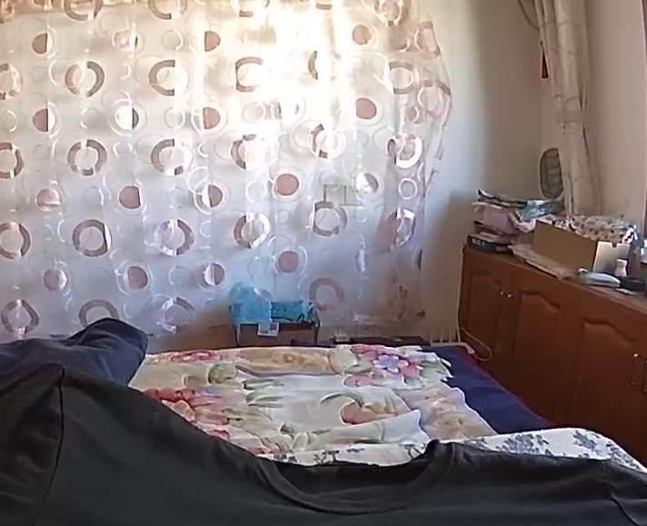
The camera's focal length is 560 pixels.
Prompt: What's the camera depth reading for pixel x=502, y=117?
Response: 2.26 m.

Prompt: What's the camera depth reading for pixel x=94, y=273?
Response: 1.90 m.

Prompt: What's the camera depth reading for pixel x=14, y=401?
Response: 0.31 m.

